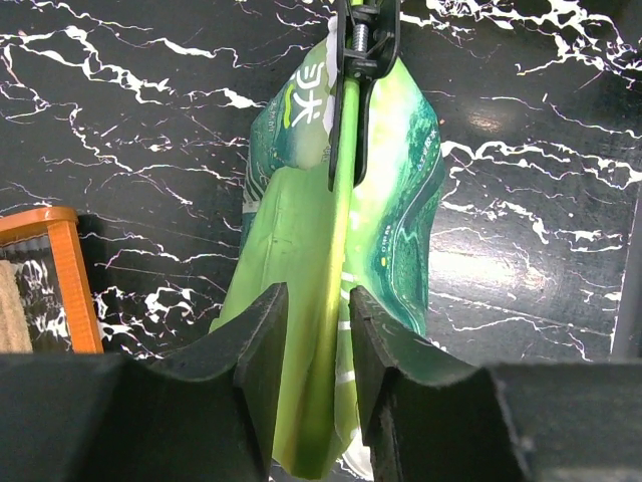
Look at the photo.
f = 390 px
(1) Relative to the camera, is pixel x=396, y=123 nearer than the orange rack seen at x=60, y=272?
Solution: Yep.
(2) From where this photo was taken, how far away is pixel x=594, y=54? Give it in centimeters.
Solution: 34 cm.
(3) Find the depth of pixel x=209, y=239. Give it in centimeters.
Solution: 34 cm.
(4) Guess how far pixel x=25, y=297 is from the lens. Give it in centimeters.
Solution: 33 cm.
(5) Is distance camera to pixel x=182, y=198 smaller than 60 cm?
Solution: Yep.
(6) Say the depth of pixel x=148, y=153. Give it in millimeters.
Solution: 343 mm.
